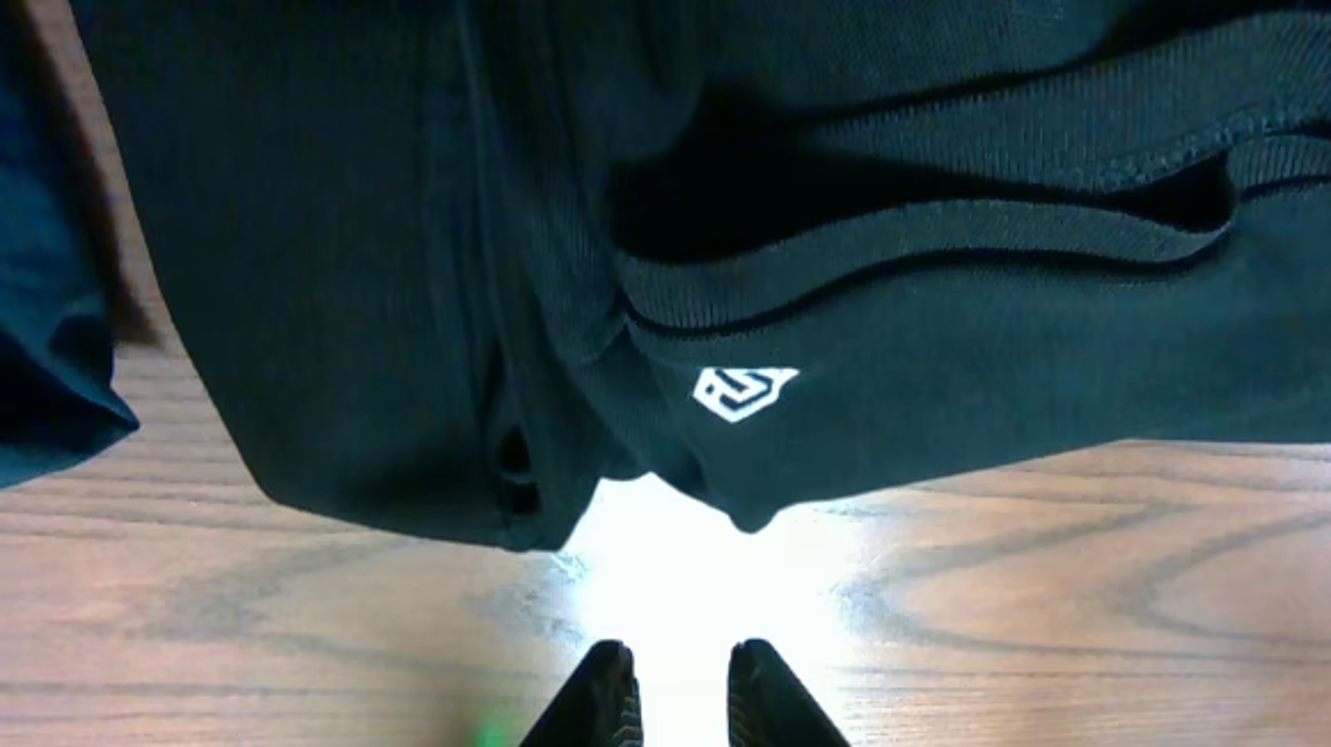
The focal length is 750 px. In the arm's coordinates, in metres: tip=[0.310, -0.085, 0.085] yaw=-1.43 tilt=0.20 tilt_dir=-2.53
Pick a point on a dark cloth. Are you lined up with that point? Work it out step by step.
Dark cloth: at (33, 409)
Going straight down, the gripper lands at: (644, 312)
Error right in the image ≈ -0.117 m
Error up in the image ≈ 0.000 m
Image right, in the arm's axes = (cos(yaw), sin(yaw)) = (cos(-1.43), sin(-1.43)) = (0.140, -0.990)
Image up, in the arm's axes = (-sin(yaw), cos(yaw)) = (0.990, 0.140)
Move = error right × image right + error up × image up = -0.117 × (0.140, -0.990) + 0.000 × (0.990, 0.140) = (-0.016, 0.116) m
Goal = tip + move = (0.310, -0.085) + (-0.016, 0.116) = (0.294, 0.031) m
Length of the move = √((-0.016)² + 0.116²) = 0.117 m
Lined up (within 0.02 m)? 0.117 ≥ 0.02, so no
